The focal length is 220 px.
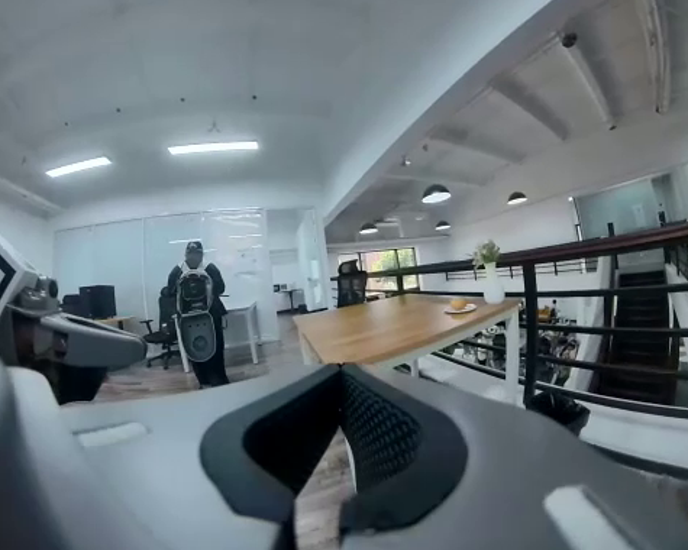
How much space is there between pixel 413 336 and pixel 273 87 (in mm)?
3588

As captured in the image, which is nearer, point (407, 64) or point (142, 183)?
point (407, 64)

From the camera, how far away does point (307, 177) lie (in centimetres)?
404.4

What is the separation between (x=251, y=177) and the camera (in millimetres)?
3711

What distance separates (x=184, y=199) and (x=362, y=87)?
3528mm

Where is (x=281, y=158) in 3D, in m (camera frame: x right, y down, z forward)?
(-1.236, -2.299, 3.864)

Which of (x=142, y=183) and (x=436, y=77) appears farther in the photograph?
(x=142, y=183)

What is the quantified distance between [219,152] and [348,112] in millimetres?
2533

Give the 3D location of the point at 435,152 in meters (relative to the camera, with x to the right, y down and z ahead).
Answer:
(2.103, -2.770, 4.329)

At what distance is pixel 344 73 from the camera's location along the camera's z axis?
7.590ft

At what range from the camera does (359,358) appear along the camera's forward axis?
2.164ft

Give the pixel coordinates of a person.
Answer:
(213, 361)

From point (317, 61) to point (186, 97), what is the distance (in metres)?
1.983

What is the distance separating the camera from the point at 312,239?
4283mm

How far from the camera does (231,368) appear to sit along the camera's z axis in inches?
99.85

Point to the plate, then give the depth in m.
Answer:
(461, 309), 0.966 m

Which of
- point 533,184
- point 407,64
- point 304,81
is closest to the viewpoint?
point 407,64

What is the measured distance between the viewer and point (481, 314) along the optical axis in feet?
2.793

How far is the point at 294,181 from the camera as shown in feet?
13.025
